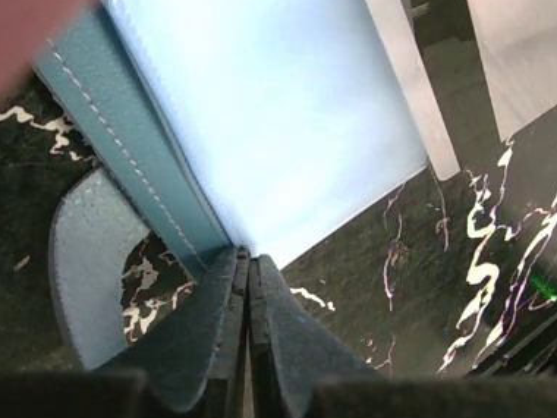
**Question:** Is the gap between the camera and the spot at x=249, y=115 smaller than 7.2 centimetres? Answer yes or no.
**Answer:** No

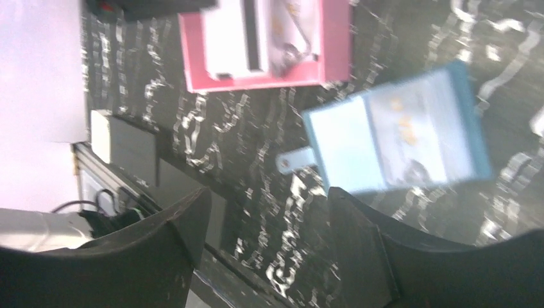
**Question:** Is the gap between the camera and the spot at x=244, y=148 smaller than 90 centimetres? Answer yes or no.
**Answer:** Yes

